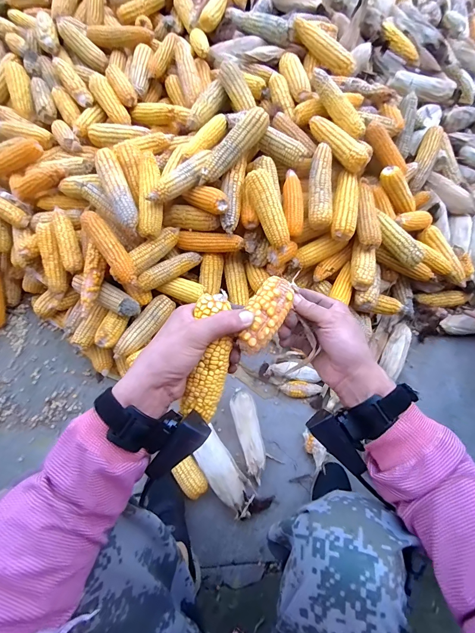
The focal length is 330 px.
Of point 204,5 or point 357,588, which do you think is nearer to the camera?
point 357,588

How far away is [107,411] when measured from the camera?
0.294 meters

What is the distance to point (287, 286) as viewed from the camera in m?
0.350

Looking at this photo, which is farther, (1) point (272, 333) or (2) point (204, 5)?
(2) point (204, 5)

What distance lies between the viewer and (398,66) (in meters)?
0.973

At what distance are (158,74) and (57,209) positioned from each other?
504 mm

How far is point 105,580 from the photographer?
34.0 centimetres

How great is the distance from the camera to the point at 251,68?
900 millimetres

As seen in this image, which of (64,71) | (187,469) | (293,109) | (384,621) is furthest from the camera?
(64,71)

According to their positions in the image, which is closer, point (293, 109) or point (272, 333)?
point (272, 333)

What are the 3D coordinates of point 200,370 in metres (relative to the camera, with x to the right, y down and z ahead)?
(-0.036, 0.054, 0.330)

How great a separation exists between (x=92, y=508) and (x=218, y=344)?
17.6cm

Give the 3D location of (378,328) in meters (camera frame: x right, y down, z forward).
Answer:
(0.378, 0.033, 0.889)

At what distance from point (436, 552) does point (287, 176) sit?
2.280ft

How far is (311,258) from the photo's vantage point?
77.9 centimetres

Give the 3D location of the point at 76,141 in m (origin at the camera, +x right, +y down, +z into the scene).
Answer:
(-0.401, -0.435, 0.827)

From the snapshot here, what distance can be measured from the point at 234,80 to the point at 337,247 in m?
0.497

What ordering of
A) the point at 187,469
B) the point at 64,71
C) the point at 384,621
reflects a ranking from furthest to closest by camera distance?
the point at 64,71
the point at 187,469
the point at 384,621

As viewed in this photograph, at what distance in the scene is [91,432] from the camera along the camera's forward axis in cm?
28.7

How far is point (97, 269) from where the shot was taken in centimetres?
71.8

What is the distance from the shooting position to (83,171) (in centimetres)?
77.3

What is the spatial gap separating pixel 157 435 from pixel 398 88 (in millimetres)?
1086

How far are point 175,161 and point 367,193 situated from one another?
449 millimetres
